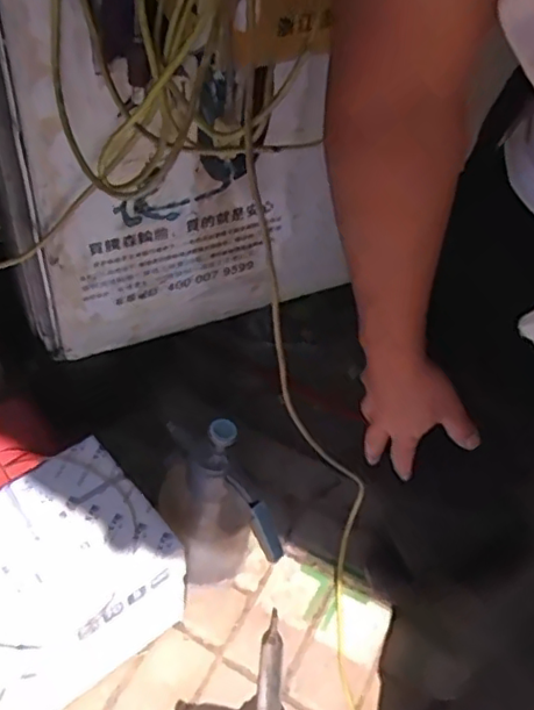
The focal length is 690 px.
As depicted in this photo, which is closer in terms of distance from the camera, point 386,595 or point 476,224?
point 476,224

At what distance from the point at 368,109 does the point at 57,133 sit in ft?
1.299

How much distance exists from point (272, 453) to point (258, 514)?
32.7 centimetres

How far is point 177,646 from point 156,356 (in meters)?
0.565

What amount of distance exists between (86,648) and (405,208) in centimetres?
68.2

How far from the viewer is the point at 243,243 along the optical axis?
947 millimetres

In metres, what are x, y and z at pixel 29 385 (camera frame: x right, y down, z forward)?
(-0.436, 0.055, 1.230)

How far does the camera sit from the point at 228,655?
3.397 ft

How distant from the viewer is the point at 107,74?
68.1cm

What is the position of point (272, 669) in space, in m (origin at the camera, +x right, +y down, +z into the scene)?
(0.005, 0.441, 0.988)

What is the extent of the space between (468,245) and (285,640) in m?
0.726

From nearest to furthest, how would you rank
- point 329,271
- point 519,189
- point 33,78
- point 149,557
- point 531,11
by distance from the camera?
point 531,11 < point 519,189 < point 33,78 < point 149,557 < point 329,271

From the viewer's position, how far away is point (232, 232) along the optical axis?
925mm

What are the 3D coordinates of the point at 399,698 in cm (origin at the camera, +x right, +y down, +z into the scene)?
(18.9, 50.0, 104.7)

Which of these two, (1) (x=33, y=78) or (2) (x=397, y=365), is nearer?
(2) (x=397, y=365)

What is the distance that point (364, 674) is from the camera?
3.372 feet

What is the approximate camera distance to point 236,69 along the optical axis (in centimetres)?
73.3

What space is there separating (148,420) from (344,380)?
1.343 ft

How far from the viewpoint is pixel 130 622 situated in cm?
90.3

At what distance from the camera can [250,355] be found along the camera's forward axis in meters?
1.499

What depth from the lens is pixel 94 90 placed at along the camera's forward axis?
2.287 feet

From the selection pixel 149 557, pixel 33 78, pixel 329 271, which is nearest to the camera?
pixel 33 78

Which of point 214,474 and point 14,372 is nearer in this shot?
point 214,474
